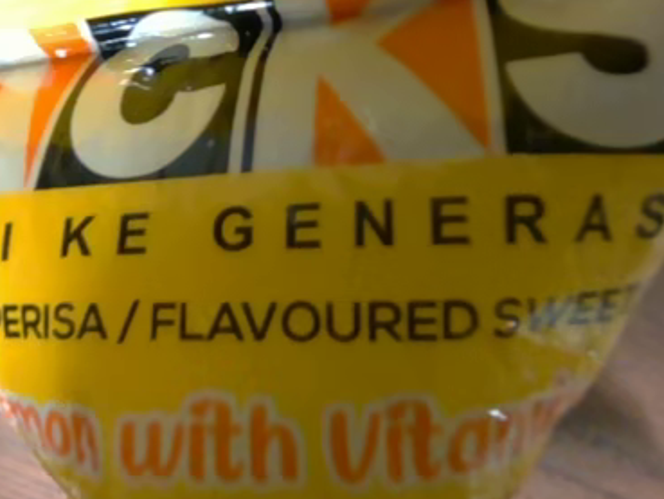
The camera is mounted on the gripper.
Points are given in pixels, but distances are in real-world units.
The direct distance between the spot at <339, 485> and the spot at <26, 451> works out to 13.3 cm.
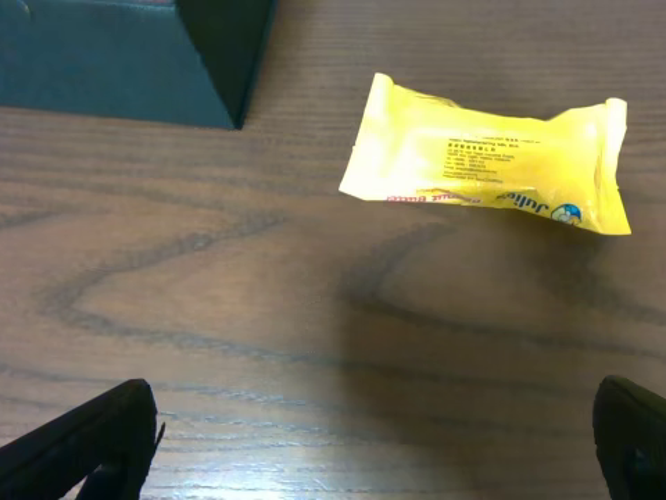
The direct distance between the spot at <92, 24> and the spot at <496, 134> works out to 16.8 cm.
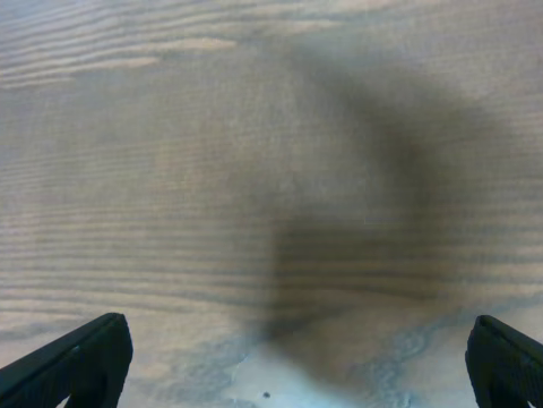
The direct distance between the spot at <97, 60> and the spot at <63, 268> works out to 16.1 cm.
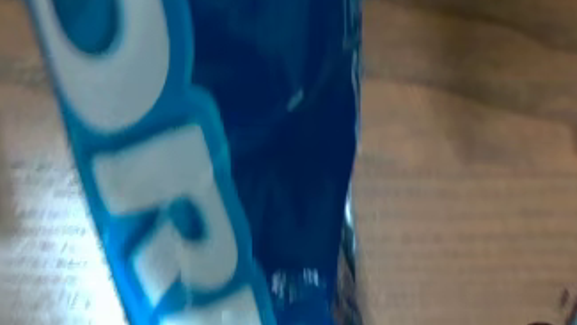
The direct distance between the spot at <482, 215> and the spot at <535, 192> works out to 1.3 cm.
